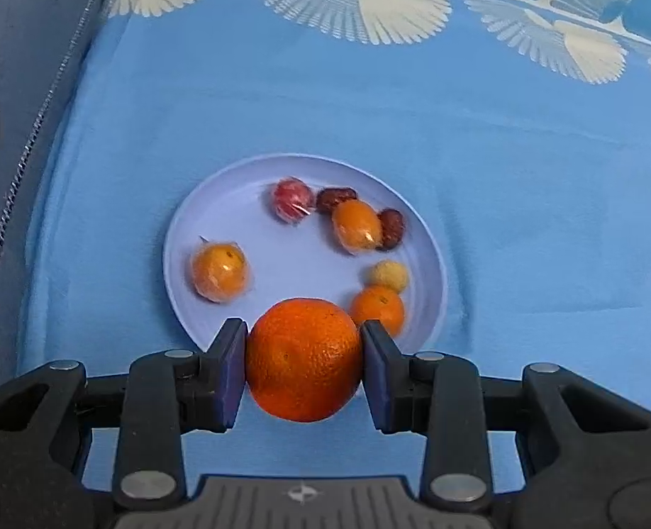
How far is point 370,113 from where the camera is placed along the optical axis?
50.3 centimetres

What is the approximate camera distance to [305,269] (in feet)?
1.28

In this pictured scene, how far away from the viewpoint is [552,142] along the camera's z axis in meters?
0.54

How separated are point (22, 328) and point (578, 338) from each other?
16.59 inches

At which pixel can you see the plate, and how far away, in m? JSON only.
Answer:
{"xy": [314, 264], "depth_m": 0.395}

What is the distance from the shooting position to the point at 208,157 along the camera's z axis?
0.43 meters

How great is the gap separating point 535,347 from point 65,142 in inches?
16.35

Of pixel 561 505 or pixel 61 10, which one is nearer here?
pixel 561 505

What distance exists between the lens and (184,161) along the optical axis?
424mm

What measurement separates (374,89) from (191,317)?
12.38 inches

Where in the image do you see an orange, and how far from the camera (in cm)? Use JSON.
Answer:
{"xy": [304, 360], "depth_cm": 13.1}

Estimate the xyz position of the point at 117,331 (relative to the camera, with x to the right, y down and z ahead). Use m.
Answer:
(-0.138, 0.047, 0.332)

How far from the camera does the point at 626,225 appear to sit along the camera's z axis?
491 mm

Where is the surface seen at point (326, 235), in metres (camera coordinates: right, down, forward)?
(0.001, -0.023, 0.409)

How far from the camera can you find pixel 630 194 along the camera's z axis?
517 mm

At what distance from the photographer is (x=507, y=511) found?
0.06m

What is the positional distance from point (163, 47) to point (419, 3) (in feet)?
1.11

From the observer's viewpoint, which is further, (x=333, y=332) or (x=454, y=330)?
(x=454, y=330)

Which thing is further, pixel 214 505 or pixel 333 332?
pixel 333 332
